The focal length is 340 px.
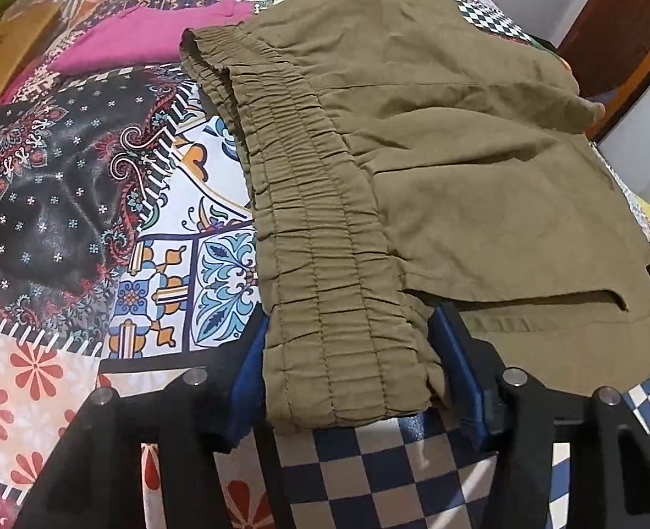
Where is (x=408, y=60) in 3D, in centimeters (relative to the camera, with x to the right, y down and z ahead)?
(6.7, -16.8, 23.6)

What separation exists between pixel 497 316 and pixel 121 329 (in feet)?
0.579

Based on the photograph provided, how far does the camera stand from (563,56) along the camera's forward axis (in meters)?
1.505

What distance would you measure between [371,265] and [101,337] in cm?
16.2

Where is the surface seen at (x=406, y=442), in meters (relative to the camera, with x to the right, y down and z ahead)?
(0.026, 0.061, 0.102)

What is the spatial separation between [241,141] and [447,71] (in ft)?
0.587

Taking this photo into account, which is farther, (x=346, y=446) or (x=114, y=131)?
(x=114, y=131)

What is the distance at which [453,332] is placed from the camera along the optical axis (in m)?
0.097

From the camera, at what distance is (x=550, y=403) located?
0.063m

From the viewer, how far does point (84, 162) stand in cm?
18.1

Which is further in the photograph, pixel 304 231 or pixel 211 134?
pixel 211 134

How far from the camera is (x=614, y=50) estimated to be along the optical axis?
43.38 inches

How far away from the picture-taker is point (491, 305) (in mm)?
142

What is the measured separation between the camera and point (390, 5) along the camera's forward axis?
24.7 cm

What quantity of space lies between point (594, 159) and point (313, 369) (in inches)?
14.17

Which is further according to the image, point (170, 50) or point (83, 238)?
point (170, 50)

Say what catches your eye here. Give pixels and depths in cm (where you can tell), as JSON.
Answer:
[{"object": "pink garment", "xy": [151, 37], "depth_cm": 27.6}, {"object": "patchwork bedspread", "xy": [52, 202]}]

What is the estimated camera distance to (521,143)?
0.204 meters
